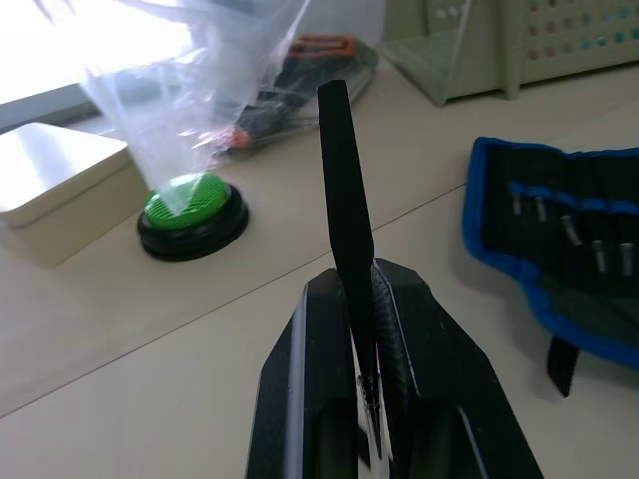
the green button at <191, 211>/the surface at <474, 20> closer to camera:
green button at <191, 211>
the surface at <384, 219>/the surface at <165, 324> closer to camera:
surface at <165, 324>
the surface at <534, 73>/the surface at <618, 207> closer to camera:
surface at <618, 207>
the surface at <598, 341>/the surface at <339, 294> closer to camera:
surface at <339, 294>
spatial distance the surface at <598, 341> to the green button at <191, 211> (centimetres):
24
